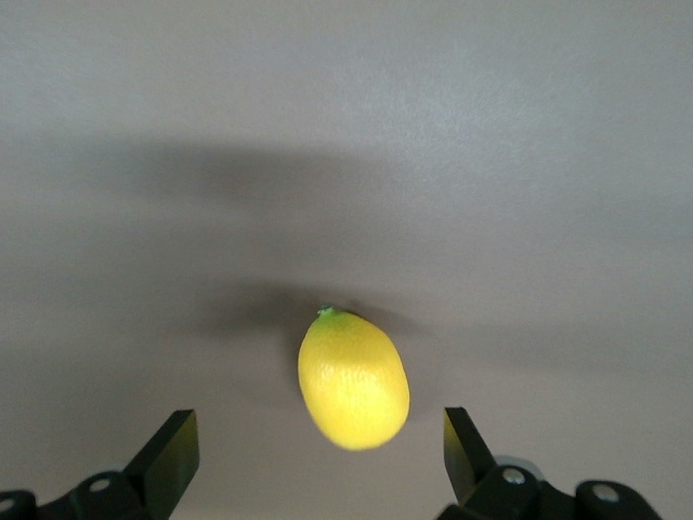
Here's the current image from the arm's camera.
lateral offset of the lemon from the gripper fingers? (Unit: mm) -> 14 millimeters to the right
find the forward offset of the lemon from the fingertips along the approach axis
(Unit: mm) -> 68 millimeters
